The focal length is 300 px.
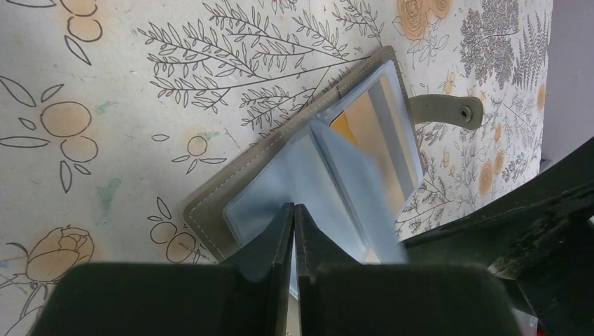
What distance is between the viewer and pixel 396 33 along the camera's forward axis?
0.197 metres

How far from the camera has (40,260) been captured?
0.308ft

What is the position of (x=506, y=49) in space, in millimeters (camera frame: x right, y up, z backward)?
(229, 134, -328)

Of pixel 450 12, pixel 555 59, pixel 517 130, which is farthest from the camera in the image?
pixel 555 59

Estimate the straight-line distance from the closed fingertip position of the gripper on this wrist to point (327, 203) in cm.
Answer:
2.6

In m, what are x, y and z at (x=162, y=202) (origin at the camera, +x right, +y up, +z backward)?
(-0.052, -0.012, -0.116)

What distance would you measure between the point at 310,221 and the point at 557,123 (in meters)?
0.581

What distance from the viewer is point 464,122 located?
0.192 m

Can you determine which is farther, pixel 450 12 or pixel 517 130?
pixel 517 130

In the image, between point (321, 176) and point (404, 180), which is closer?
point (321, 176)

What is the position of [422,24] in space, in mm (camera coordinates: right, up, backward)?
(89, 106, -215)

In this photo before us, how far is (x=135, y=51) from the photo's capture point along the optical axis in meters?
0.103

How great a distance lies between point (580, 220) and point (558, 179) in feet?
0.078

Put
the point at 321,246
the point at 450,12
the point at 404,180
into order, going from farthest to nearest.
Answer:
the point at 450,12, the point at 404,180, the point at 321,246

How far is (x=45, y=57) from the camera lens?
0.290 ft

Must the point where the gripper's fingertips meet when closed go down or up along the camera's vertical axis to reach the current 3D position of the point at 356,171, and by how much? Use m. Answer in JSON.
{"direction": "up", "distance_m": 0.019}

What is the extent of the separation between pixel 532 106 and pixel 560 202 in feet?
1.214

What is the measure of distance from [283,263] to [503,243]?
0.126m

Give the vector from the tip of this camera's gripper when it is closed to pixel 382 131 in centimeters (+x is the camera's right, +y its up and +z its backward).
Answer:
(5.5, 4.3, -3.8)

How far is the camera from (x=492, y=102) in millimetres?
319

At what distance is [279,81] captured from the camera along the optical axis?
0.143m

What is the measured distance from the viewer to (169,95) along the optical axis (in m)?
0.112

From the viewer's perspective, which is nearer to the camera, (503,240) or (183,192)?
(183,192)

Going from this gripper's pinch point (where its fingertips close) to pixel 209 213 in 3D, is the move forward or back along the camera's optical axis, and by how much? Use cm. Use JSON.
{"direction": "back", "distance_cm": 2.1}

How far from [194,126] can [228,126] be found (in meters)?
0.015

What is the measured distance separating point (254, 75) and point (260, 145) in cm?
3.2

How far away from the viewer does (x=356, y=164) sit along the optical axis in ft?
0.566
